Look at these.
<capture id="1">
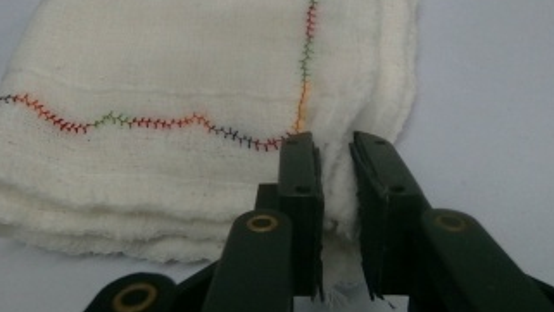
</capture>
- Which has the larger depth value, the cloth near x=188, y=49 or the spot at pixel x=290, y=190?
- The cloth near x=188, y=49.
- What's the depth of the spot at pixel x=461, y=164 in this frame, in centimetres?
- 12.2 cm.
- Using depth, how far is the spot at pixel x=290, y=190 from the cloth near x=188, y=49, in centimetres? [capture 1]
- 6.4 cm.
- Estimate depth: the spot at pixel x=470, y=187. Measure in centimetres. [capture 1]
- 11.9 cm.
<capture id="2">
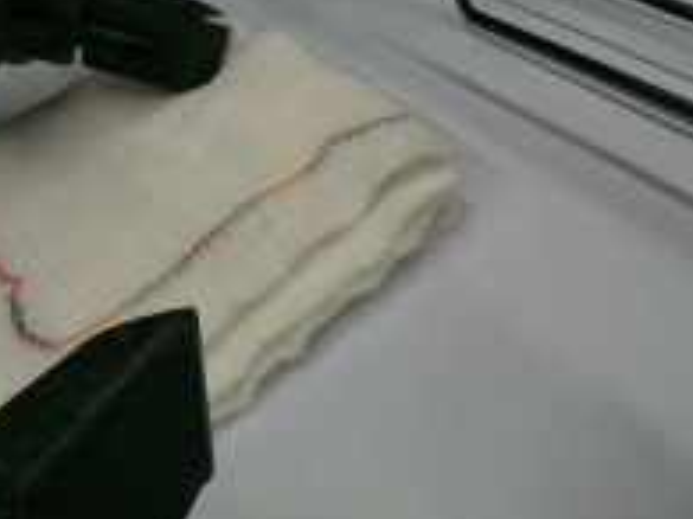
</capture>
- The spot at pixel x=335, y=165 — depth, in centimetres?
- 21.0 cm.
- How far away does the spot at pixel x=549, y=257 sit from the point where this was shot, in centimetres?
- 18.6 cm.
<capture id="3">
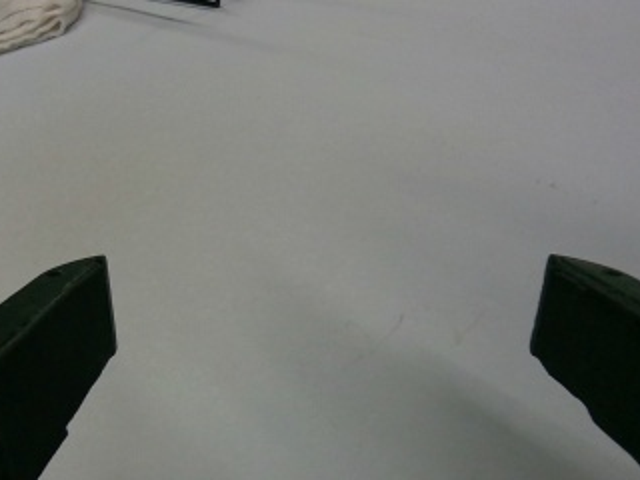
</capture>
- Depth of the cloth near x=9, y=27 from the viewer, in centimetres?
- 36.1 cm.
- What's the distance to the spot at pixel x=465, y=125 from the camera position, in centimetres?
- 20.3 cm.
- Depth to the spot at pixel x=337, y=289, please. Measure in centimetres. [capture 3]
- 15.9 cm.
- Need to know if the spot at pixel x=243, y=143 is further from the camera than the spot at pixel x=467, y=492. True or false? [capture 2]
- True.
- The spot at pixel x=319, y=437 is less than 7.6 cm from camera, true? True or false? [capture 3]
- False.
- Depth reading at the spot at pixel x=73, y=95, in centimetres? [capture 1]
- 10.6 cm.
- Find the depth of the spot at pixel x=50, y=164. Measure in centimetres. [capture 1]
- 9.9 cm.
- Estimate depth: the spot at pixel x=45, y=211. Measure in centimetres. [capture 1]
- 9.8 cm.
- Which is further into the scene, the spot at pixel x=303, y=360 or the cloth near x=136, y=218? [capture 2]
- The cloth near x=136, y=218.
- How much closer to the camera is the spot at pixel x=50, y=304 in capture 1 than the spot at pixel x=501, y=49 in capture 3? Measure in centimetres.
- 11.7 cm.
